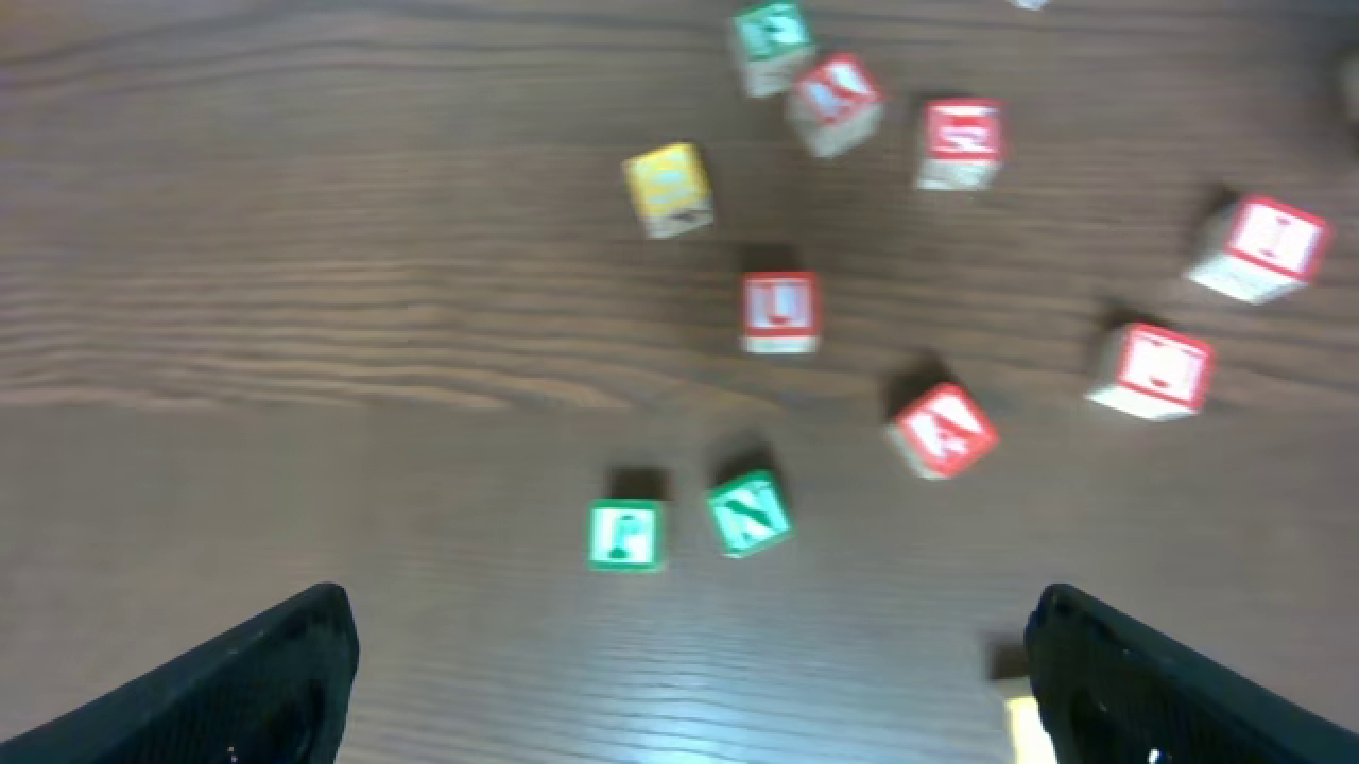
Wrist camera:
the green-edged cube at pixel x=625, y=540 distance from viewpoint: 295 millimeters
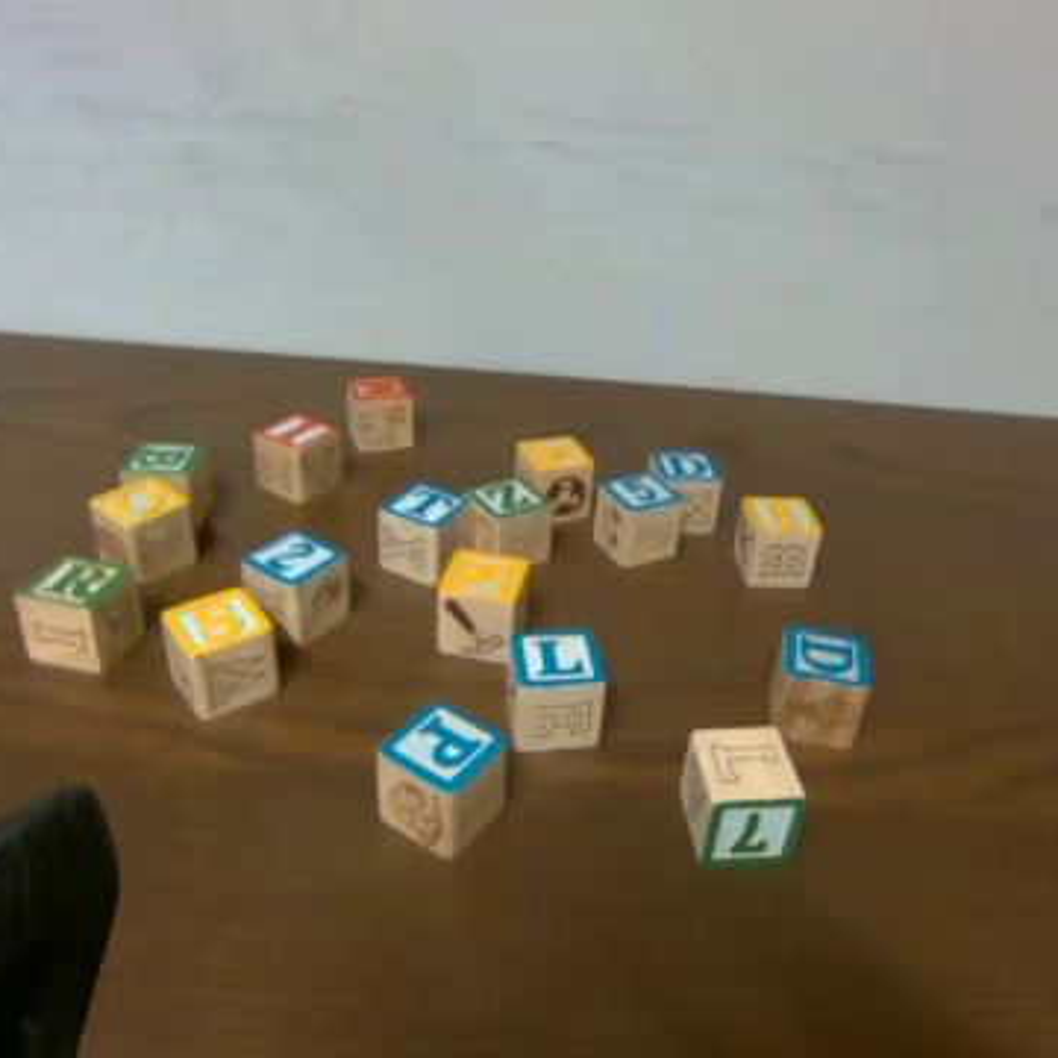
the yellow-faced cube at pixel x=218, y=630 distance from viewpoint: 330 millimeters
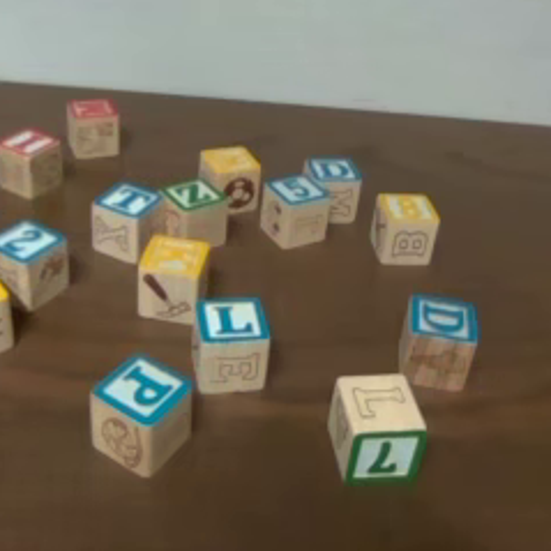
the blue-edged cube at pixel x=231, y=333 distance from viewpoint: 321 millimeters
